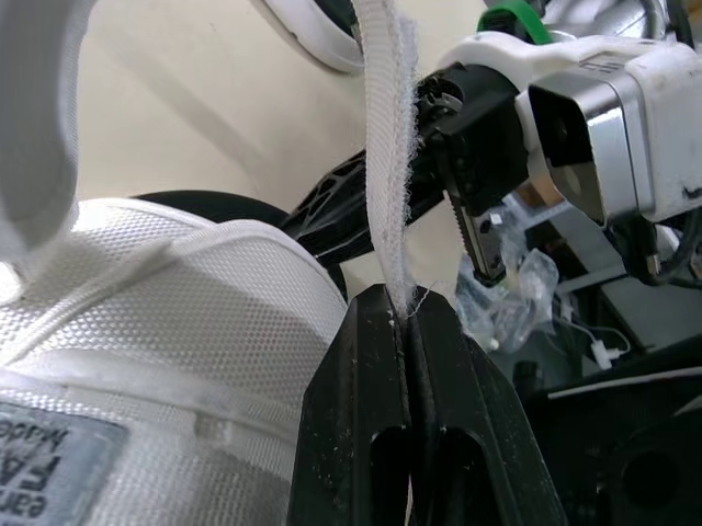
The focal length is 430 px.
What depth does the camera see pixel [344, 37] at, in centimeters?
Somewhere near 23.7 cm.
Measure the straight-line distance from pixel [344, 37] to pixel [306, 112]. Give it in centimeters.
Roughly 4.9 cm.
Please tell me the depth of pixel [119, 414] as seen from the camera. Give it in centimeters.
That's 7.0 cm.
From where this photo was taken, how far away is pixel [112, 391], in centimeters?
Close to 7.2 cm.
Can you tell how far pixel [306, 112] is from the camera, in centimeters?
About 22.9 cm from the camera.
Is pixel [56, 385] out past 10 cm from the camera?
no
